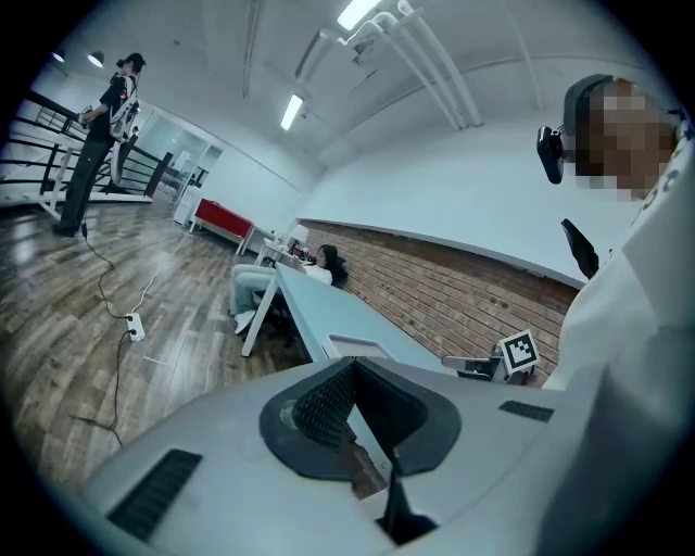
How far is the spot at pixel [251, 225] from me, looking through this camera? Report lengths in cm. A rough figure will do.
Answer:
The camera is separated from the spot at pixel [251, 225] by 294 cm.
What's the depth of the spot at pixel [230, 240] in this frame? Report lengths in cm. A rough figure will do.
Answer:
The spot at pixel [230, 240] has a depth from the camera of 332 cm.
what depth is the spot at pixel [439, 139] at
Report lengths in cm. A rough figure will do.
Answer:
The z-distance from the camera to the spot at pixel [439, 139] is 129 cm.
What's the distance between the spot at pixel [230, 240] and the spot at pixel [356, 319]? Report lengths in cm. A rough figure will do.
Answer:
distance from the spot at pixel [230, 240] to the spot at pixel [356, 319] is roughly 396 cm
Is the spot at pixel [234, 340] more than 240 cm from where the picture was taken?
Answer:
No.
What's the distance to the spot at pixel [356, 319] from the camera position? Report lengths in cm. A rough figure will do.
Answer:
The depth of the spot at pixel [356, 319] is 79 cm.
